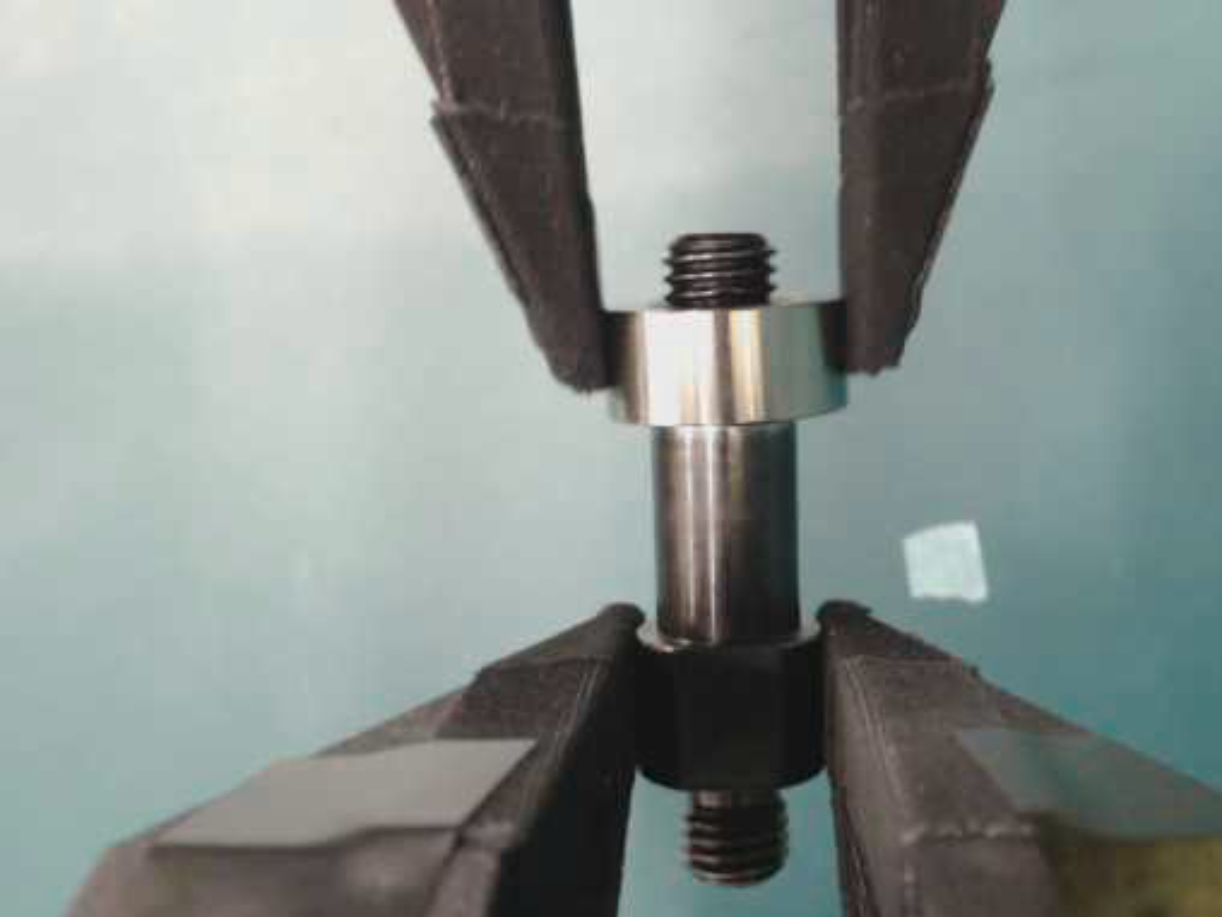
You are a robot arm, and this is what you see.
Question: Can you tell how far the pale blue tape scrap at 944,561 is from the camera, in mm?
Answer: About 236 mm from the camera.

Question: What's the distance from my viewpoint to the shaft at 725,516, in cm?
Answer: 15.1 cm or so.

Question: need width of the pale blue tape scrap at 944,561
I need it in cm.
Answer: Close to 1.2 cm.

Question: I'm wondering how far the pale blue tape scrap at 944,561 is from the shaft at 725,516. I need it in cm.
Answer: I get 9.1 cm.

